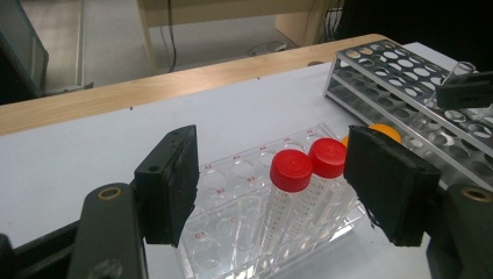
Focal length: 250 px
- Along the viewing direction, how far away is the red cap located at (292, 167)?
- Around 12 cm.
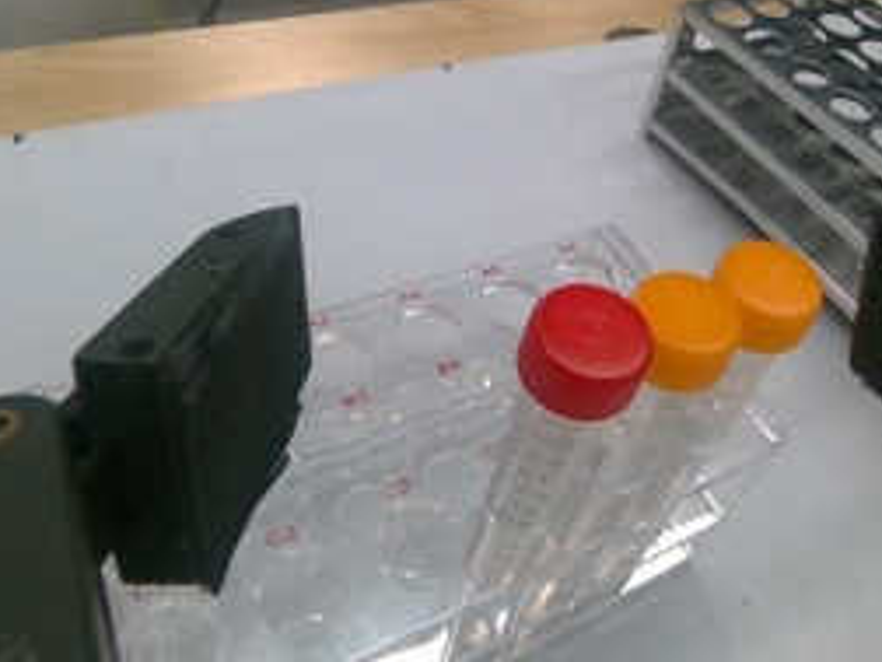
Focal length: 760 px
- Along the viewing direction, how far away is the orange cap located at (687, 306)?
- Around 14 cm.
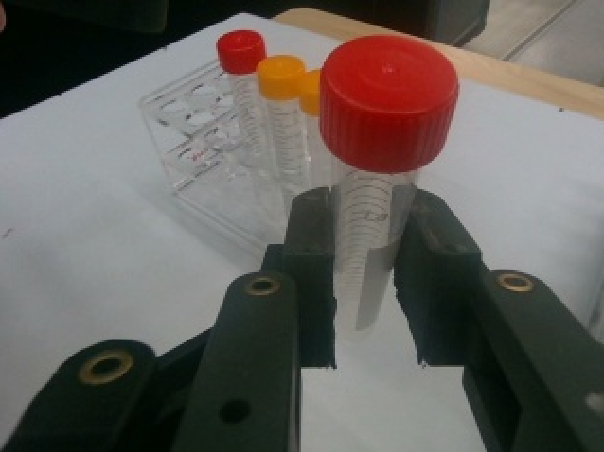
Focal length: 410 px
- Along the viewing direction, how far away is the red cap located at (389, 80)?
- Around 6 cm.
